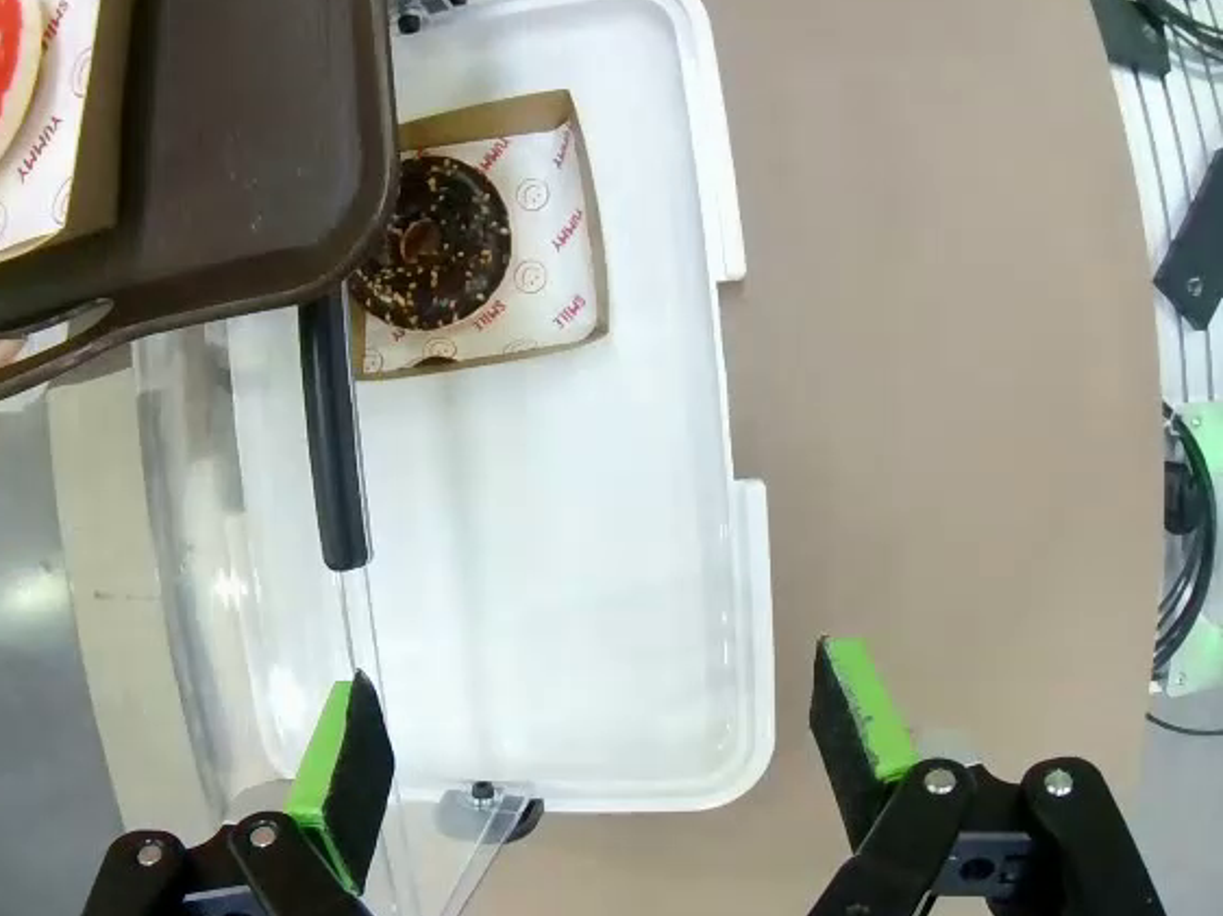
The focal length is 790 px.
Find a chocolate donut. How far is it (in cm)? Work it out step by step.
Location: (442, 262)
Edges: (407, 326), (474, 171)
Size in pixels = √((474 - 407)² + (326 - 171)²) = 169 px
Physical size ≈ 8.8 cm
Distance = focal length · physical size / size in pixels = 790 · 8.8 / 169 = 41.1 cm
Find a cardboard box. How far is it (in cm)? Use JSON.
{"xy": [538, 112], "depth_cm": 38.8}
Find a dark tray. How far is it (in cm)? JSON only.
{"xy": [257, 142], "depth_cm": 21.1}
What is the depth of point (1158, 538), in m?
0.35
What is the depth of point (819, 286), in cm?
38.7
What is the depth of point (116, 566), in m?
0.49
